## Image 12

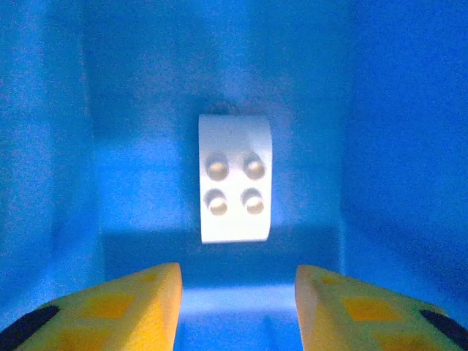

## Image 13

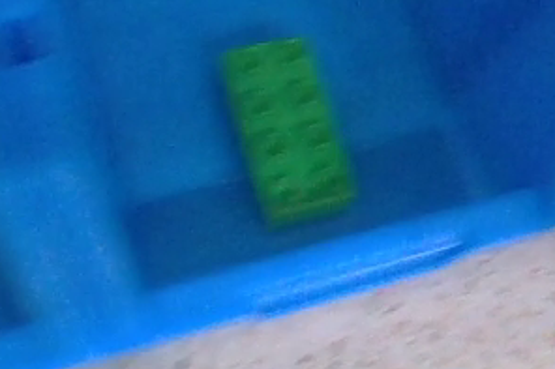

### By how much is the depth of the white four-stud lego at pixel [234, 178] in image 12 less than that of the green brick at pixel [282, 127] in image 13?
0.135 m

